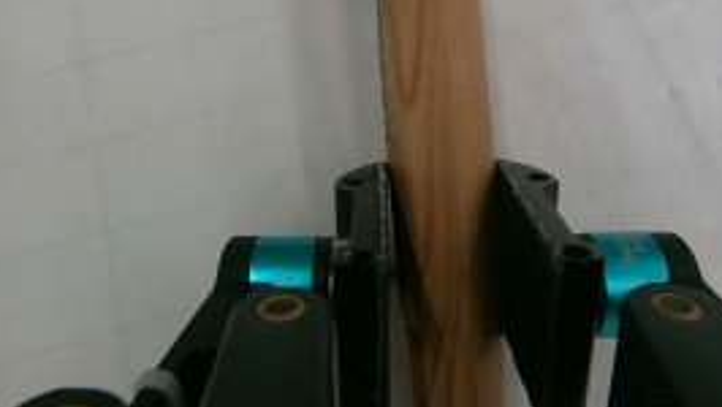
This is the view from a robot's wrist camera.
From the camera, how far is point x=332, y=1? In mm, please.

About 128 millimeters

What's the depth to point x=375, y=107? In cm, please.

About 11.9 centimeters

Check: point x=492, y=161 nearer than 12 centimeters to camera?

Yes

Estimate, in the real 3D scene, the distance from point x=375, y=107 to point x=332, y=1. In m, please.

About 0.028 meters

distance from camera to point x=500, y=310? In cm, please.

About 8.9 centimeters

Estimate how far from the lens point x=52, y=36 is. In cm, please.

About 12.8 centimeters

